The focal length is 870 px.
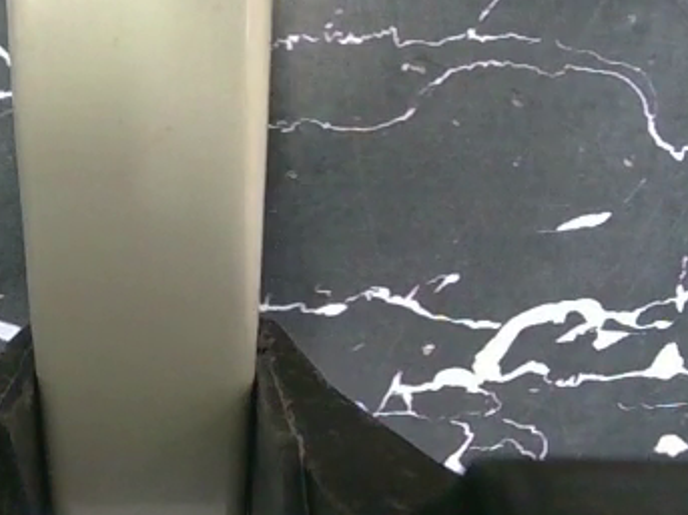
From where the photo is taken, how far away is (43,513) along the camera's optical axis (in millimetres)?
120

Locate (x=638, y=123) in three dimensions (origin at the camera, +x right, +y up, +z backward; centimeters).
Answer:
(5.3, 2.5, -16.9)

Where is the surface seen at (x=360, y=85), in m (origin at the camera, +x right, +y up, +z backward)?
(0.002, 0.030, -0.152)

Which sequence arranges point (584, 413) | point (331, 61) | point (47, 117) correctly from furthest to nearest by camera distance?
1. point (584, 413)
2. point (331, 61)
3. point (47, 117)

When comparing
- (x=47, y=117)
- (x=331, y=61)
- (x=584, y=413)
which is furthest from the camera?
(x=584, y=413)

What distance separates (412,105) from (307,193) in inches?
0.94

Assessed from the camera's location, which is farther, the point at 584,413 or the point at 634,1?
the point at 584,413

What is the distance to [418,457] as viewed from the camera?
0.09 meters

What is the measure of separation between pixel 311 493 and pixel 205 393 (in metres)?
0.04

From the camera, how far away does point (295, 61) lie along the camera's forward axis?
0.15 m

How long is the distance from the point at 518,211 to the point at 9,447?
0.11 metres

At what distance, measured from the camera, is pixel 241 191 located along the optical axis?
0.310ft

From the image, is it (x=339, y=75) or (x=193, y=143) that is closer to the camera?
(x=193, y=143)

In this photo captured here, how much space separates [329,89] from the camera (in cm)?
15.1

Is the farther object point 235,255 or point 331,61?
point 331,61

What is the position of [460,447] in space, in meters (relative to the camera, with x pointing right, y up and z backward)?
(0.023, -0.039, -0.188)

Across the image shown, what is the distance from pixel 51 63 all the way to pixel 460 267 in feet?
0.35

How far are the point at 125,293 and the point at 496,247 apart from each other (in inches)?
3.59

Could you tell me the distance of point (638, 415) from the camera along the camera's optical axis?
196 mm

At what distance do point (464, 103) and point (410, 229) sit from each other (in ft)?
0.08

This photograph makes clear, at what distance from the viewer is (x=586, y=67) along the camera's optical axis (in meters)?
0.16

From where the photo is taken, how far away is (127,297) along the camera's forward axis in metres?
0.10

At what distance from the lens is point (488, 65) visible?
6.17 inches
